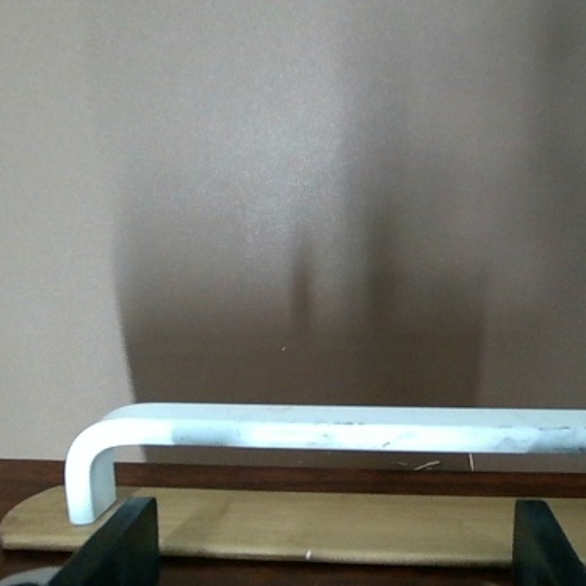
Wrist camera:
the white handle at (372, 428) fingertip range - 3 centimetres.
